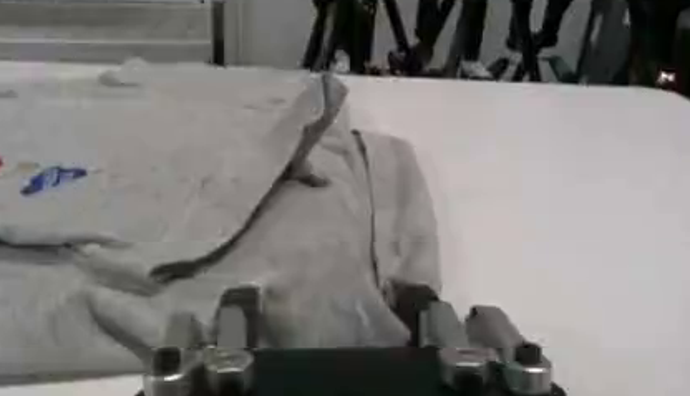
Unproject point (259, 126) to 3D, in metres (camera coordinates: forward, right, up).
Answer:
(0.401, -0.063, 0.053)

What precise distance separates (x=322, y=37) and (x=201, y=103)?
2.095ft

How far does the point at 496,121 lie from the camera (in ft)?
1.490

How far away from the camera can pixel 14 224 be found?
0.847 ft

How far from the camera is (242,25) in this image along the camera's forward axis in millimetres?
1335

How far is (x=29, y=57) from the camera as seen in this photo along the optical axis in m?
0.857

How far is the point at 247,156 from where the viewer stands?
33.3 centimetres

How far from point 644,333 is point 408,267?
0.100 m

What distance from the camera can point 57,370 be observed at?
0.623ft

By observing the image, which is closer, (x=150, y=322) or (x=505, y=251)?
(x=150, y=322)

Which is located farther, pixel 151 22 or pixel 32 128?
pixel 151 22

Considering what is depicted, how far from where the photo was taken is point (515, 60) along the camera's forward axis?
49.45 inches

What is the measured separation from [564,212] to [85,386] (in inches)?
10.33

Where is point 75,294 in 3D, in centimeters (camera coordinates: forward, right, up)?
(22.1, -11.1, -3.9)

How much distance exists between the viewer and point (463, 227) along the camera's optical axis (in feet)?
0.982

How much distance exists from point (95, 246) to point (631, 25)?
1.160m

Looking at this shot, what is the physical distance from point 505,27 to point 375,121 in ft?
3.080

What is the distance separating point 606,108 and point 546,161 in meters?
0.163

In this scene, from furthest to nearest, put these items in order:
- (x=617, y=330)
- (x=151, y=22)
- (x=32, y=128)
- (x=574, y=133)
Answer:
1. (x=151, y=22)
2. (x=574, y=133)
3. (x=32, y=128)
4. (x=617, y=330)

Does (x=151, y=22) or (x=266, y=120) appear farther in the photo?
(x=151, y=22)

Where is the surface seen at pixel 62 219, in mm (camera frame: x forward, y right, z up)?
(267, -142, -11)

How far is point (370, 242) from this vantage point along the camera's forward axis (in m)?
0.265

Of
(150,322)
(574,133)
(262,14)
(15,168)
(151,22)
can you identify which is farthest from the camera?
(262,14)
